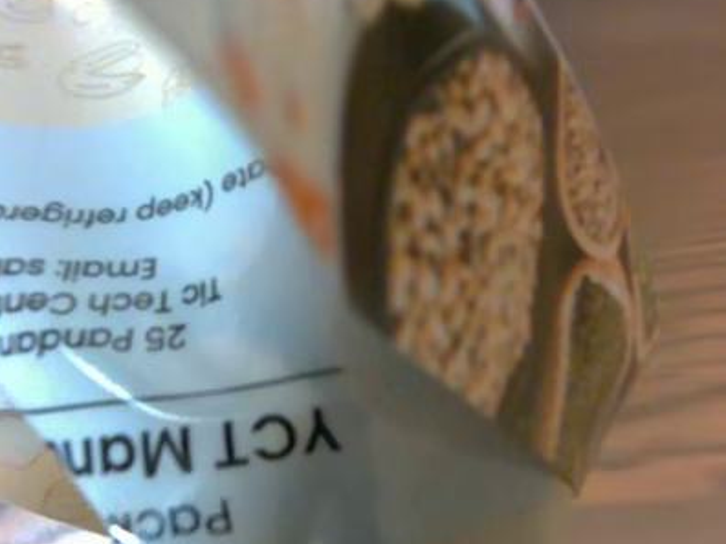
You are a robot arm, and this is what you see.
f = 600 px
Measured from the camera, the spot at pixel column 611, row 24 is 0.289 m away.
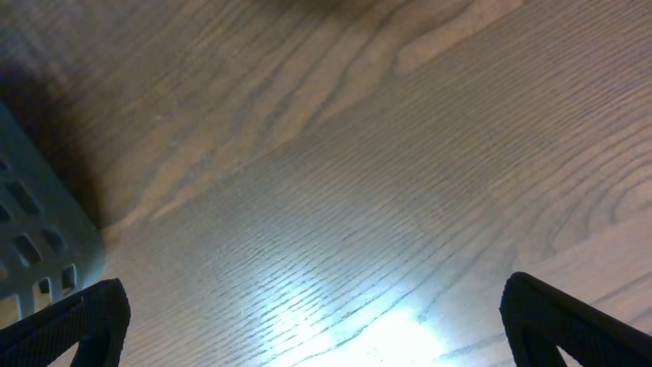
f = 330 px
Measured from the camera, the spot at pixel column 80, row 160 is 0.260 m away.
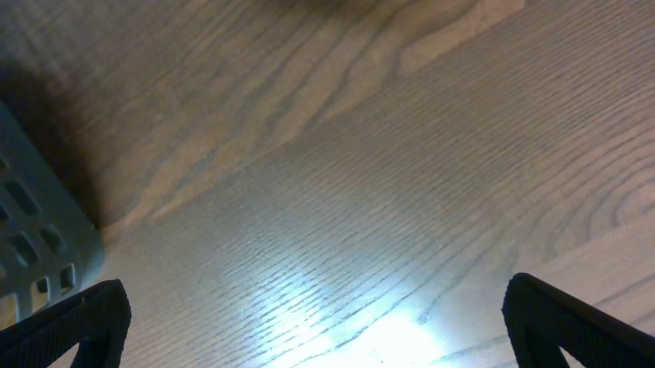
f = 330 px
Measured from the camera, the spot at pixel column 586, row 112 is 0.241 m away.
